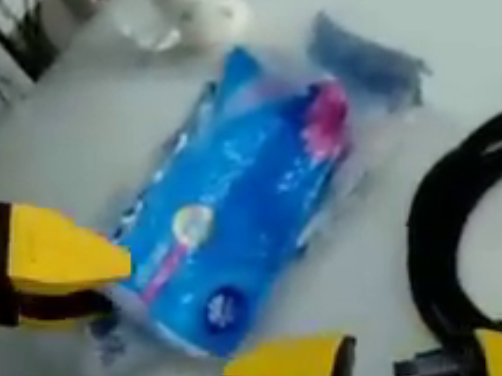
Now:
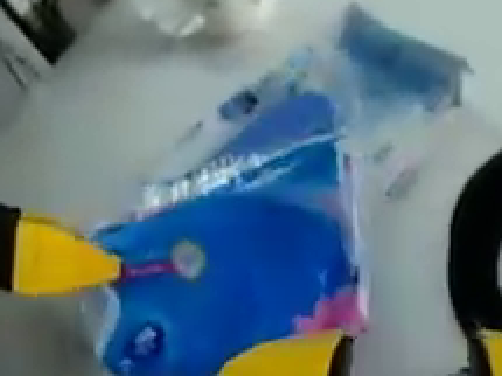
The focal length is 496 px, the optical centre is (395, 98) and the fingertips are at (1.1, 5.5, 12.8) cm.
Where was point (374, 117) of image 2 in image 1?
[340, 120]
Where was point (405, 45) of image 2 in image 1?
[367, 49]
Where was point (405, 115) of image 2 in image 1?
[368, 117]
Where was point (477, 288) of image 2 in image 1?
[436, 279]
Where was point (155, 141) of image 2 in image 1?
[134, 152]
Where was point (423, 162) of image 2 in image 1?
[385, 160]
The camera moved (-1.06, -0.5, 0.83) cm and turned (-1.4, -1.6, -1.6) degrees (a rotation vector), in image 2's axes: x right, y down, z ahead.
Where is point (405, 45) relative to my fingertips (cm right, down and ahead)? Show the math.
Same point in image 1: (367, 49)
Lens distortion: small
Corrected for the turn = (367, 49) rotated by (1.4, 1.6, 1.6) degrees = (382, 36)
Shift in x = 382 - 405 = -23 px
Pixels from centre = 382 - 395 = -13 px
Depth = (focal length × move right - pixels from centre × move ahead) / shift = (496 × (-1.06) - (-13) × 0.83) / (-23) = (-525.76 - (-10.79)) / (-23) = -514.97 / (-23) = 22.4 cm
Right of the camera = (x - centre x) × depth / focal length = (405 - 395) × 22.4 / 496 = 0.5 cm
Down from the camera = (y - centre y) × depth / focal length = (45 - 98) × 22.4 / 496 = -2.4 cm
From the fingertips = (right, down, depth) - fingertips = (0.5, -2.4, 22.4) - (1.1, 5.5, 12.8) = (-0.6, -7.9, 9.6) cm
Between the fingers? no
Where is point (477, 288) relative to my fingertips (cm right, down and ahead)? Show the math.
Same point in image 1: (436, 279)
Lens distortion: too large to triangulate
Estimated depth ≈ 15.1 cm
Right of the camera ≈ 2.7 cm
Down from the camera ≈ 6.2 cm
From the fingertips = (right, down, depth) - fingertips = (2.7, 6.2, 15.1) - (1.1, 5.5, 12.8) = (1.6, 0.7, 2.3) cm
Between the fingers? no
